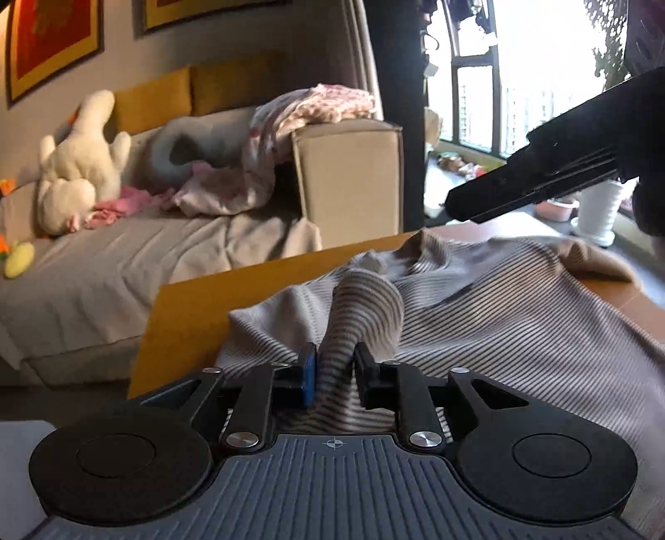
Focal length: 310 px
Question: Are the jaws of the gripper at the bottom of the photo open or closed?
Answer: They are partly open, with a fold of fabric between them.

Question: Report the depth value at the white plush toy @ (79,166). Answer in mm.
Answer: 825 millimeters

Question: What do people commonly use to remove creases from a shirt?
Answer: A clothes iron

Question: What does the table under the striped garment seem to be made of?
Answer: It seems to be made of wood.

Question: The grey neck pillow @ (183,150) and the spot at pixel (466,150): which is further from the camera?
Answer: the spot at pixel (466,150)

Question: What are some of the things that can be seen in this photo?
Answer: There is a striped cloth on a table, a sofa with cushions and a plush toy, framed pictures, a window and a black gripper.

